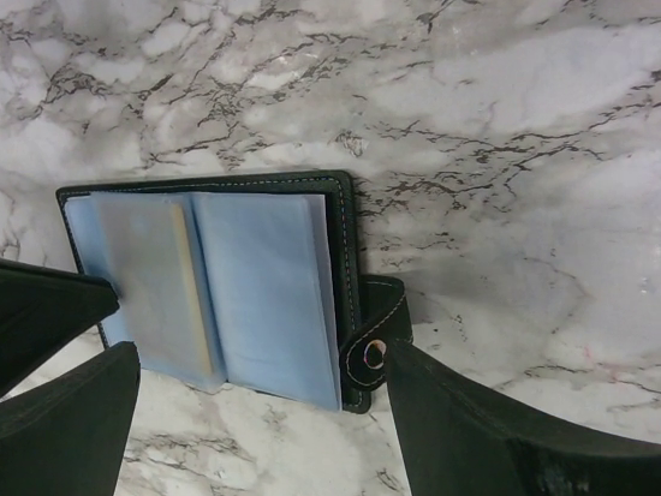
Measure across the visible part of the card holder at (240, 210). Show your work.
Actual size ≈ 9.6 cm
Edge pixels: (210, 178), (223, 380)
Apparent size = √((223 − 210)² + (380 − 178)²) = 202 px
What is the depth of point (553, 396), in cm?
16.6
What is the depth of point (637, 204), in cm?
13.2
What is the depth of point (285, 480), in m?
0.26
